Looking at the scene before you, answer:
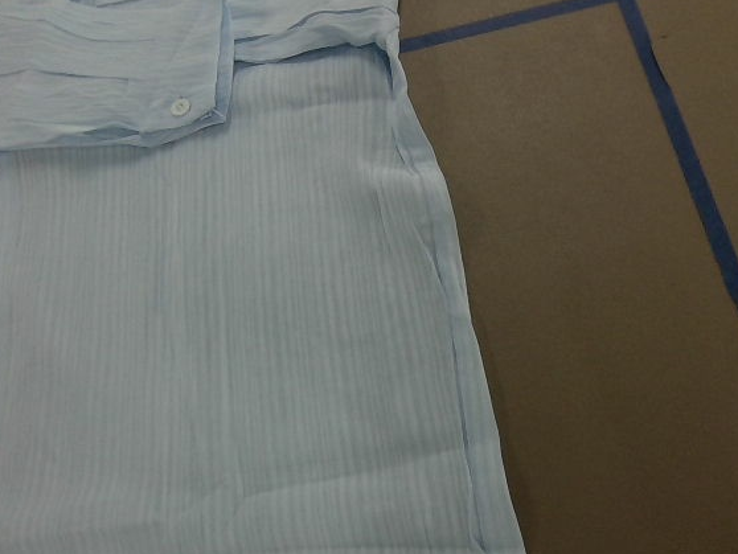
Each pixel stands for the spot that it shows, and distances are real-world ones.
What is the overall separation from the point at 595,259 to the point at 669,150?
75mm

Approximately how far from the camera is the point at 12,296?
1.181ft

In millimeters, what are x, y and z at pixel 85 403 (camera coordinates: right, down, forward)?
(-152, 68, 328)

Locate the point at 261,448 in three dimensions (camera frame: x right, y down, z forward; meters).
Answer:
(-0.054, 0.086, 0.304)

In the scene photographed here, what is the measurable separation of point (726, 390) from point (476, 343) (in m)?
0.114

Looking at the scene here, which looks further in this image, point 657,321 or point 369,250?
point 369,250

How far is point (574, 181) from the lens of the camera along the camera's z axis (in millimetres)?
326

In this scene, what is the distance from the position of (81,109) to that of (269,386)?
0.224 m

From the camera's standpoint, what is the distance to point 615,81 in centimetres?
34.4

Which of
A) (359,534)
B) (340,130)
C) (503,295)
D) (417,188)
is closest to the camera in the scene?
(359,534)

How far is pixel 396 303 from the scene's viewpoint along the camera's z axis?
319 mm

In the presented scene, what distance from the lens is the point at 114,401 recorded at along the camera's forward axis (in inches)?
12.84

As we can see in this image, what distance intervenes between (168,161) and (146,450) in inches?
6.79

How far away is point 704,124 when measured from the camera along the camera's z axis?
325 millimetres

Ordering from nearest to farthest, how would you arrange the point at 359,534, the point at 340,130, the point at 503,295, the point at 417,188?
the point at 359,534
the point at 503,295
the point at 417,188
the point at 340,130

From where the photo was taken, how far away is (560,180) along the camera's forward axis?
32.8 cm

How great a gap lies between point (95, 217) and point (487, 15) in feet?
0.880

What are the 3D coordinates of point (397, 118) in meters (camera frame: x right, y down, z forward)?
(0.017, -0.093, 0.358)

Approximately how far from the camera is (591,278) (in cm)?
30.6

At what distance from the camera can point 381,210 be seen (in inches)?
13.19

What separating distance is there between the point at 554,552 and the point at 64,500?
24.1 centimetres

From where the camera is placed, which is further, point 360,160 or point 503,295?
point 360,160

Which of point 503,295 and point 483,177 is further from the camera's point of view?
point 483,177
